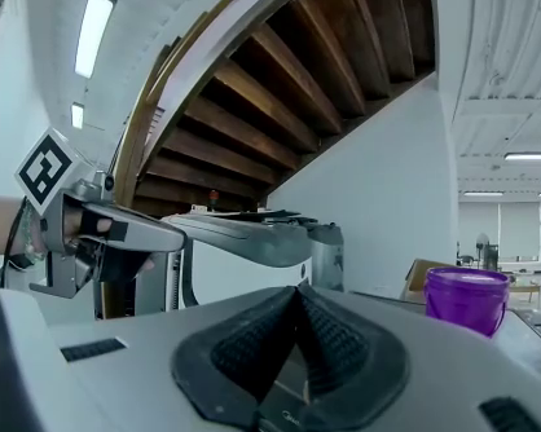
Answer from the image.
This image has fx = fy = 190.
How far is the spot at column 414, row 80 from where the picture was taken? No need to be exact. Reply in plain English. 115 cm, roughly.
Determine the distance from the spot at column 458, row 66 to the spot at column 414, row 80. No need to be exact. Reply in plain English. ~41 cm
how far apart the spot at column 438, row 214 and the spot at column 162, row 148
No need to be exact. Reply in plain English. 209 cm
